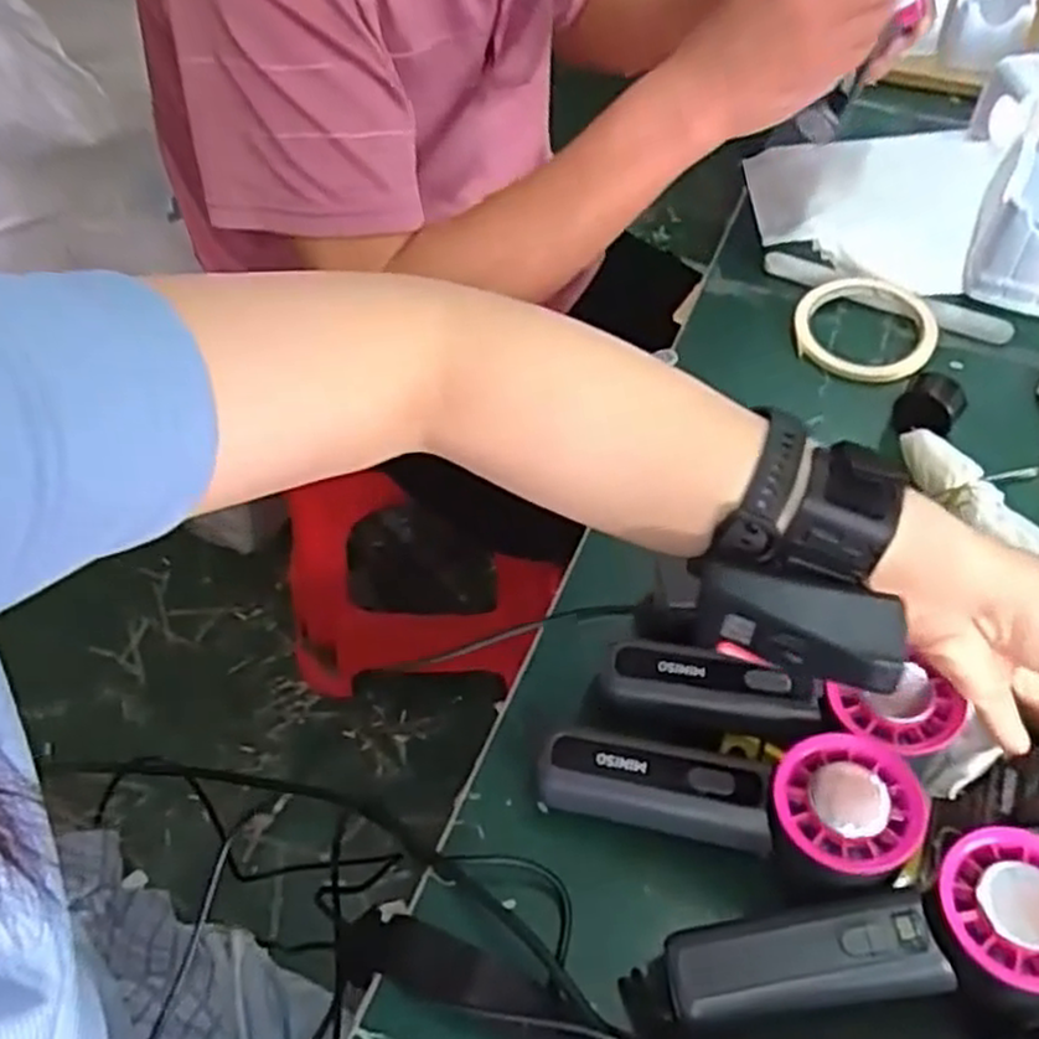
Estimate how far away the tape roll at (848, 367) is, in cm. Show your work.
Edge pixels: (792, 330), (939, 330)
Real size ~ 10.1 cm
Size in pixels = 939 - 792 = 147 px
Focal length ~ 910 px
Distance from the camera = focal length * real size / size in pixels = 910 * 10.1 / 147 = 62.5 cm
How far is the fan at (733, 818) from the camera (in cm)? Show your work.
Edge pixels: (553, 734), (923, 840)
Real size ~ 16.2 cm
Size in pixels = sqrt((923 - 553)**2 + (840 - 734)**2) = 385 px
Distance from the camera = focal length * real size / size in pixels = 910 * 16.2 / 385 = 38.3 cm
